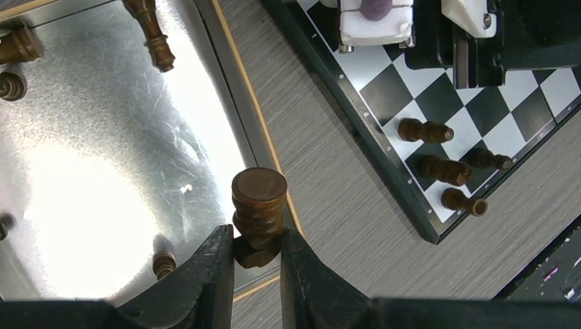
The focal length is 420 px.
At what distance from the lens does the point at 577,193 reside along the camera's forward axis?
1.314ft

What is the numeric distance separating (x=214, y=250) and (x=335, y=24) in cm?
20.5

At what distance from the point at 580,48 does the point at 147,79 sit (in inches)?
8.93

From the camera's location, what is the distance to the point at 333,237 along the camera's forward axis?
319mm

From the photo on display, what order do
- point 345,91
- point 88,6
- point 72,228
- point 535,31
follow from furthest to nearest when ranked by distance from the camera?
point 345,91, point 72,228, point 88,6, point 535,31

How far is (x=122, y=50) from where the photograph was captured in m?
0.248

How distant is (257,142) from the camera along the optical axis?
0.840ft

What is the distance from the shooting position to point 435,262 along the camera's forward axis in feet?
1.171

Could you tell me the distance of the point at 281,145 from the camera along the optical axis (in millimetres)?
294

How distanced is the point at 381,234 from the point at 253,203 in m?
0.232

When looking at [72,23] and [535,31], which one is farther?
[72,23]

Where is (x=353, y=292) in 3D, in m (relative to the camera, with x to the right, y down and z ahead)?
(0.013, 0.027, 0.086)

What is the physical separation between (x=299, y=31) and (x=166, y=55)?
3.34 inches

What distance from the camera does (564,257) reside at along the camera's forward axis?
40.9cm

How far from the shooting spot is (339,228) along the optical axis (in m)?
0.320

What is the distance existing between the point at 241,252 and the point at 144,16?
0.163 meters

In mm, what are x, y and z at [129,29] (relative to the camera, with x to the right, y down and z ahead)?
(-97, -81, 247)

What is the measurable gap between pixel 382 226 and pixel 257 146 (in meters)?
0.132

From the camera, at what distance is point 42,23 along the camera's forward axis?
0.751 ft

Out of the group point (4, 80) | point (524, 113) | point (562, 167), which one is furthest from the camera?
point (562, 167)

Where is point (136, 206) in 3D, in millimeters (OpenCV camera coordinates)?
(-100, 27, 263)

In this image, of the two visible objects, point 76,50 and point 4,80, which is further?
point 76,50

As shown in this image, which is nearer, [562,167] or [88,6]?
[88,6]
